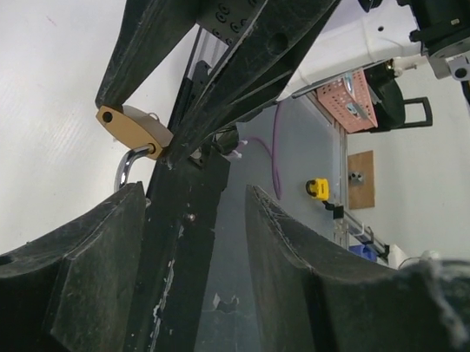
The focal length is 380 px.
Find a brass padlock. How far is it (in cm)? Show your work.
Pixel: (132, 126)
Edges: (99, 111), (168, 145)
Span in pixels = sqrt((168 - 99)**2 + (145 - 111)**2) = 77 px
Actual span ~ 3.7 cm
Depth = focal length * actual span / span in pixels = 380 * 3.7 / 77 = 18.3 cm
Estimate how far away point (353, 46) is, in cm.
46.4
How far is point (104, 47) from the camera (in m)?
0.529
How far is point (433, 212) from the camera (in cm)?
225.7
